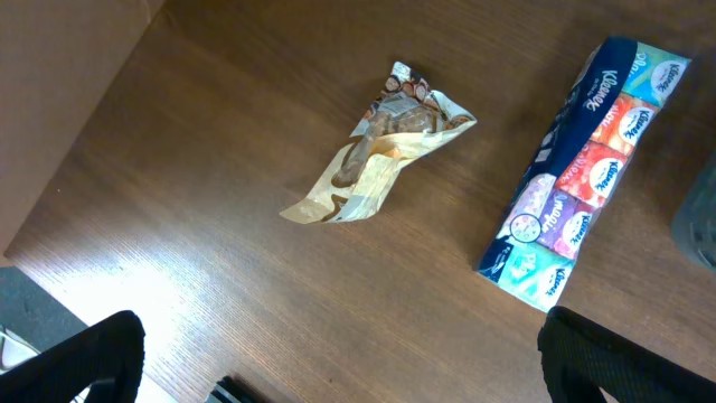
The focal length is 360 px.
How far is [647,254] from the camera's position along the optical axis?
14.52 inches

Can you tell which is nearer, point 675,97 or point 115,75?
point 675,97

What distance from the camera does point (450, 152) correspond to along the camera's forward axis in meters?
0.412

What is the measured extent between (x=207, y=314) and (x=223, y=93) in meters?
0.277

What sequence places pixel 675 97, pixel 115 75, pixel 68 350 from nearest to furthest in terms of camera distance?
1. pixel 68 350
2. pixel 675 97
3. pixel 115 75

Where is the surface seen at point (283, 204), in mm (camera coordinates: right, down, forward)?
(-90, 2, 437)

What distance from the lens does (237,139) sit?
456 mm

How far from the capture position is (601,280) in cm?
37.3

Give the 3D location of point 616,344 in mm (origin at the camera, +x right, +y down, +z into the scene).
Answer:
(49, 27, 68)

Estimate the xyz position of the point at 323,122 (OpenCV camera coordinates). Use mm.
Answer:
(-42, -97, 440)

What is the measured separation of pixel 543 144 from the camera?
380mm

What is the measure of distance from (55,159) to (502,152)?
57.6 centimetres

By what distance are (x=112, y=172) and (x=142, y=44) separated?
0.182m

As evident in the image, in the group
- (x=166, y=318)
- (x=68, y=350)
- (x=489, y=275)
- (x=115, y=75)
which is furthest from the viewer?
(x=115, y=75)

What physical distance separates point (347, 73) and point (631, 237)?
36.1 centimetres

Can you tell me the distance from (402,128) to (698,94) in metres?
0.317

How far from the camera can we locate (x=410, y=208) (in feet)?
1.352

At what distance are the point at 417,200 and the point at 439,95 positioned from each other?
116 mm

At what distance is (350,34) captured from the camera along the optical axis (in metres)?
0.448

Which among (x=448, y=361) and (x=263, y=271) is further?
(x=263, y=271)

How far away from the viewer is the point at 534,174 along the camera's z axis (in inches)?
13.94

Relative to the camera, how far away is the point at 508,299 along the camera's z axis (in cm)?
38.5

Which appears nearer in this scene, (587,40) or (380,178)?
(380,178)
